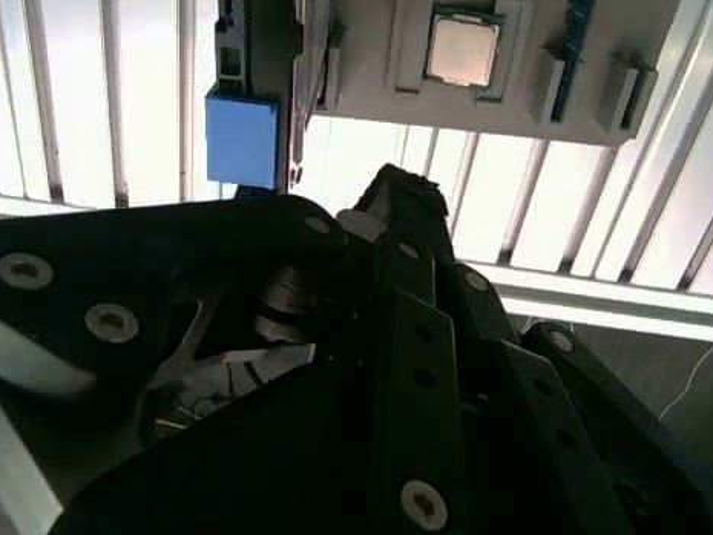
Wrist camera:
- the rounded black side plate located at (160, 262) depth: 86 millimeters
- depth separation point (101, 466) to point (270, 132): 104 millimeters
- distance to point (19, 172) minus distance to point (393, 311): 271 millimeters
- range to point (388, 471): 67 millimeters
